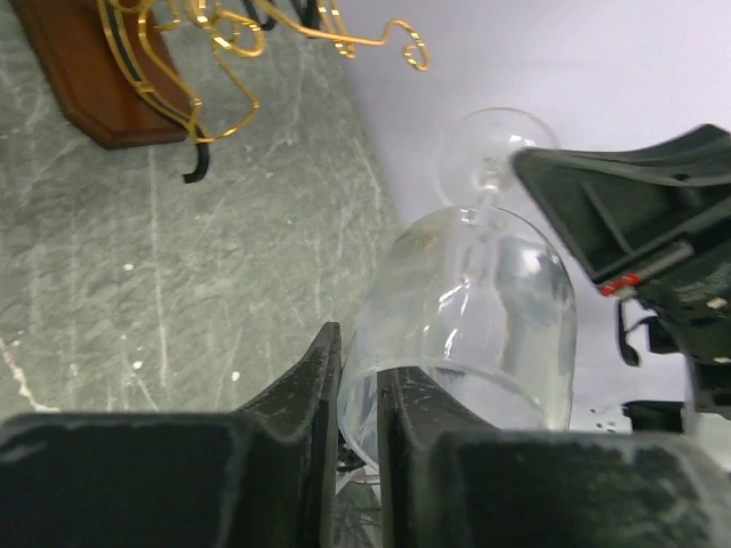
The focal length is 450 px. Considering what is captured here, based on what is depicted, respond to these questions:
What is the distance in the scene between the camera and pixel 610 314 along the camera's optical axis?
27.08 inches

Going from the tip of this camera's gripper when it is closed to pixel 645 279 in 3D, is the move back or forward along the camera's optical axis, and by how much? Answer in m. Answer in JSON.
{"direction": "forward", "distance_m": 0.094}

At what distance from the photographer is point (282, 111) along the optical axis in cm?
63.9

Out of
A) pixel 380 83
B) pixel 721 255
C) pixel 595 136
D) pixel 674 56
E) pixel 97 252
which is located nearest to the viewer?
pixel 721 255

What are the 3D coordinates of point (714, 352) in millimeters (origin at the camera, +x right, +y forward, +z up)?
(229, 289, -49)

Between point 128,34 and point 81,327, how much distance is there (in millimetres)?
301

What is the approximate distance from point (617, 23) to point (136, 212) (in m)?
0.628

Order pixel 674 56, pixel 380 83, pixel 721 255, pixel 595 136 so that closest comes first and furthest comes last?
pixel 721 255
pixel 674 56
pixel 595 136
pixel 380 83

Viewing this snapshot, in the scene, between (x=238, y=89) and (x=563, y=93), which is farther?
(x=563, y=93)

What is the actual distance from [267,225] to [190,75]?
0.654 feet

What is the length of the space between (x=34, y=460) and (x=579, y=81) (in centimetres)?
72.6

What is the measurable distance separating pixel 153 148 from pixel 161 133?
2.0 cm

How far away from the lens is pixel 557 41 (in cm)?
61.5

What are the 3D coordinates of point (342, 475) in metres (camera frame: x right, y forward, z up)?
(-0.029, 0.576, -0.257)

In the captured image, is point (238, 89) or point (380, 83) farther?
point (380, 83)

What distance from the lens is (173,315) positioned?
0.455 meters

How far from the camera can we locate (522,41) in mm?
640

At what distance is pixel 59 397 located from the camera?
368 millimetres

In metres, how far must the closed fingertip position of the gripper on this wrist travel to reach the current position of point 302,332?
0.441

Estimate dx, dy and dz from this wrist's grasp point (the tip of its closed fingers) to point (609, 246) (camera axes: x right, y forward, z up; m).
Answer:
(0.136, 0.100, 0.036)

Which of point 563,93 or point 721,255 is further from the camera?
point 563,93

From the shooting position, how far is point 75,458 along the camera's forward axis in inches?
1.27

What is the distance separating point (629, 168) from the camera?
227 mm

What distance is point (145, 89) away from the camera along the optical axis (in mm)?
445

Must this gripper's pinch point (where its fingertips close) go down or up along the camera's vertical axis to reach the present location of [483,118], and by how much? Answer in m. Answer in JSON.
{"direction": "up", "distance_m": 0.104}

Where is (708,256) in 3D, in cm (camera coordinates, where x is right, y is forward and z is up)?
(18.3, 23.5, 1.1)

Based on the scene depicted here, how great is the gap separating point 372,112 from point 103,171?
0.509 m
